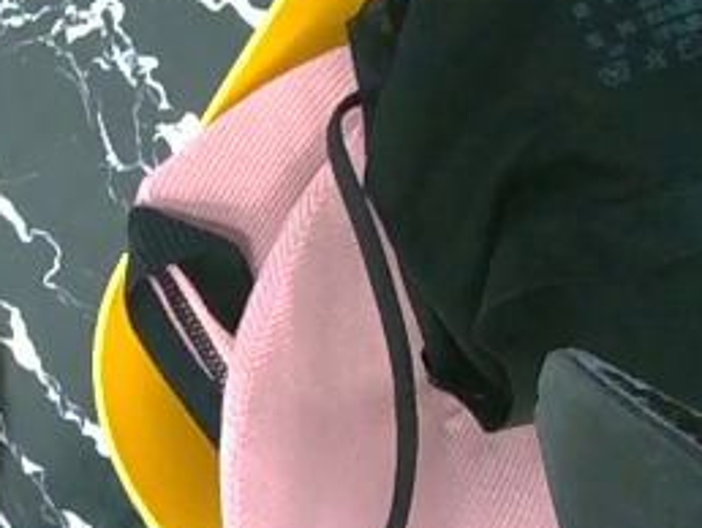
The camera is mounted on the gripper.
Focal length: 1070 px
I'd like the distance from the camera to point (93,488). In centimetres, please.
44.4 centimetres
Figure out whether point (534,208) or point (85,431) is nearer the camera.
point (534,208)
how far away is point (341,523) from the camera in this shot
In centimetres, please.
26.1 centimetres
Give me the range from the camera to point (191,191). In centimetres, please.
27.4 centimetres
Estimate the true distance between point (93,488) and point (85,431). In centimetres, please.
2.4 centimetres
